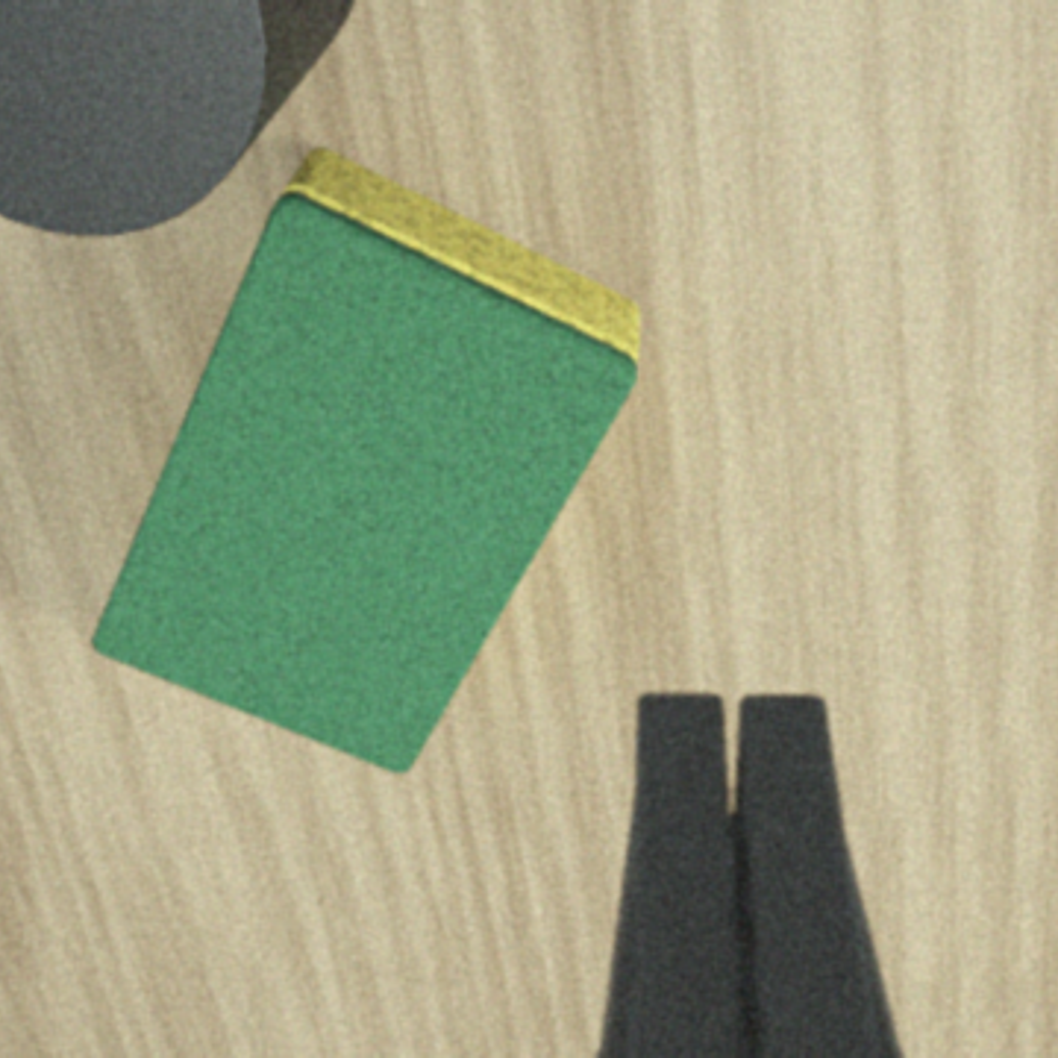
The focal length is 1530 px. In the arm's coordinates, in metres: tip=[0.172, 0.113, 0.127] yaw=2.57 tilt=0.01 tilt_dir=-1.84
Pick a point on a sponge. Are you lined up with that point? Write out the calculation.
Sponge: pixel (368, 462)
Where the gripper would land: (688, 43)
Offset right in the image ≈ -0.058 m
Offset up in the image ≈ -0.069 m
Image right, in the arm's axes = (cos(yaw), sin(yaw)) = (cos(2.57), sin(2.57)) = (-0.841, 0.541)
Image up, in the arm's axes = (-sin(yaw), cos(yaw)) = (-0.541, -0.841)
Move = offset right · image right + offset up · image up = -0.058 · (-0.841, 0.541) + (-0.069) · (-0.541, -0.841) = (0.086, 0.027) m
New position = tip + move = (0.172, 0.113) + (0.086, 0.027) = (0.258, 0.140) m
Distance to move = √(0.086² + 0.027²) = 0.090 m
Lined up (within 0.02 m)? 0.090 ≥ 0.02, so no
